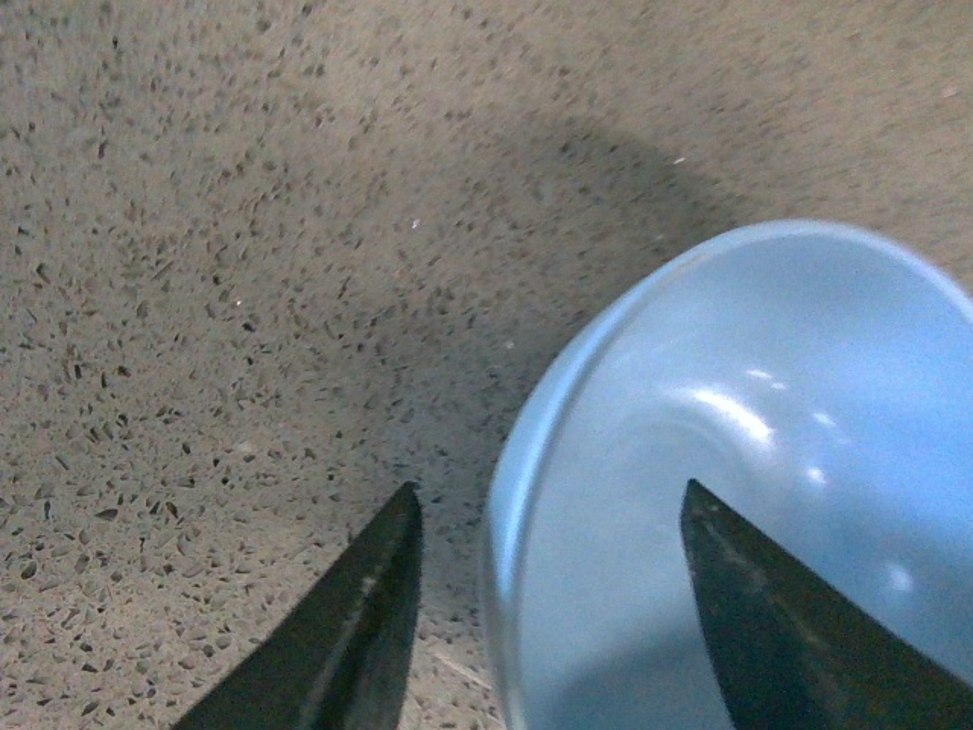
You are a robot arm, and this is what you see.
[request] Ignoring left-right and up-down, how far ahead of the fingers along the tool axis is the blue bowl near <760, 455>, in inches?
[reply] 2.2 inches.
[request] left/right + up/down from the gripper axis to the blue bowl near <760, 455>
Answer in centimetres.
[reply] 6.7 centimetres to the right and 3.3 centimetres down.
